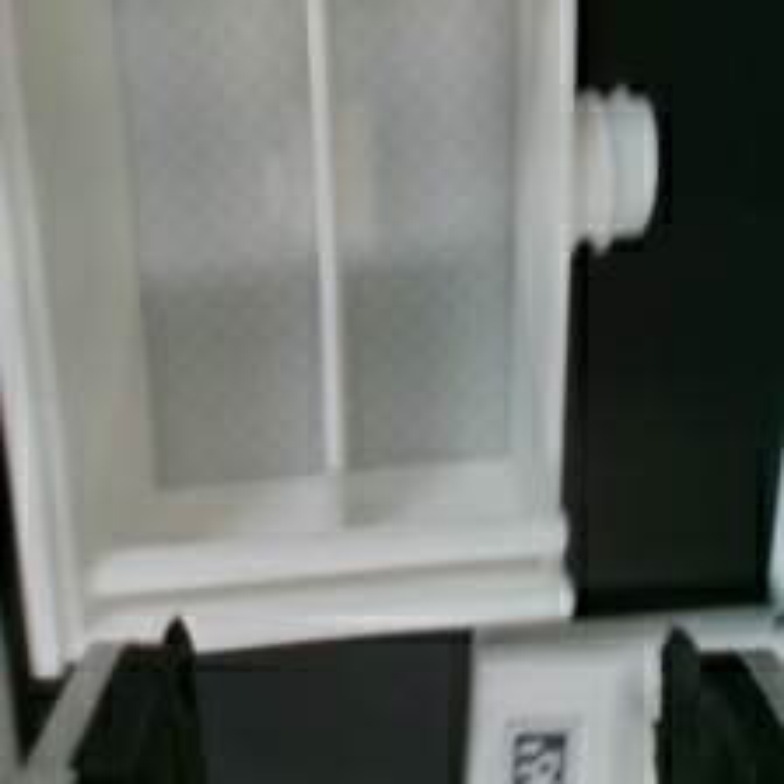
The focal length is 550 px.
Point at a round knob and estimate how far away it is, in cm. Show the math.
Position in the image: (614, 169)
Endpoints: (572, 169), (656, 169)
Span in pixels = 656 - 572 = 84 px
True span: about 2.2 cm
Depth = focal length * true span / span in pixels = 550 * 2.2 / 84 = 14.4 cm
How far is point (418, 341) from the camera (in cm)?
19.0
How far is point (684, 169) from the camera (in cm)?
18.7
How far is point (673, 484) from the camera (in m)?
0.206
